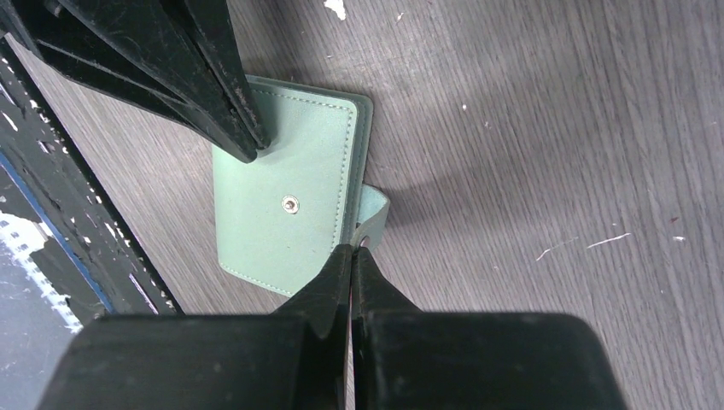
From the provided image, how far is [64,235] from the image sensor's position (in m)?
0.269

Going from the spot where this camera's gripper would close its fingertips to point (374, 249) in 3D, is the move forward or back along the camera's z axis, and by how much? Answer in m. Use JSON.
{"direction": "forward", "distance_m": 0.040}

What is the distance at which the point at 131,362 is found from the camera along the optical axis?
0.031 meters

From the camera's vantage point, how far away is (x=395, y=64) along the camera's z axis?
0.155 meters

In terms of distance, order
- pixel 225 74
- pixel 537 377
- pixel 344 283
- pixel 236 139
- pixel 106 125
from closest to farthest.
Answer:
pixel 537 377 < pixel 344 283 < pixel 225 74 < pixel 236 139 < pixel 106 125

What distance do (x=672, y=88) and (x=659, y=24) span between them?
2.3cm

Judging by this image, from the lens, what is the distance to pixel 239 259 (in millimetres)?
197

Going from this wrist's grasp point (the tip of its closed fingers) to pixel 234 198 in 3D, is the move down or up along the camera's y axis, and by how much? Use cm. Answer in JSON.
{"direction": "up", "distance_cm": 2.3}

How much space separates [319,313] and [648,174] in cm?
14.3

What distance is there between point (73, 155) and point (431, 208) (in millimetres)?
228

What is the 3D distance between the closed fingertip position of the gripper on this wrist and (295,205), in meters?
0.040

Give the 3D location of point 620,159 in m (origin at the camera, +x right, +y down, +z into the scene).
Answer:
(0.104, -0.020, 0.145)

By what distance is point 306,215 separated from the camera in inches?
6.83

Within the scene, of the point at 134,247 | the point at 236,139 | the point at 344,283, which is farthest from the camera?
the point at 134,247

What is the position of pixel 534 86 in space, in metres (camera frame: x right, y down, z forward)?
(0.069, -0.048, 0.144)

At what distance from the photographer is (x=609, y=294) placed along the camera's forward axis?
168 mm

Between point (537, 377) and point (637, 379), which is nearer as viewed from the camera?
point (537, 377)

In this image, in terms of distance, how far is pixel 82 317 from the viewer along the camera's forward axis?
0.300 m

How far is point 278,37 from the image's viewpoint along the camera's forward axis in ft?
0.541

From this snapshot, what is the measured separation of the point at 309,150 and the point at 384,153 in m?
0.035

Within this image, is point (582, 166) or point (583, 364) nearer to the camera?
point (583, 364)

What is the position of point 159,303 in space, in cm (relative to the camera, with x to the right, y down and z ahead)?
(-14.6, 6.9, 27.0)

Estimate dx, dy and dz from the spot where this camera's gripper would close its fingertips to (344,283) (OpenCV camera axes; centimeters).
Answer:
(-0.1, 0.2, -4.7)

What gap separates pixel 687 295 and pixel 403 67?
15.7 centimetres

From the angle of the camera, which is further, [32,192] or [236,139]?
[32,192]

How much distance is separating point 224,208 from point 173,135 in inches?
2.20

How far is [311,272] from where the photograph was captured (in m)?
0.184
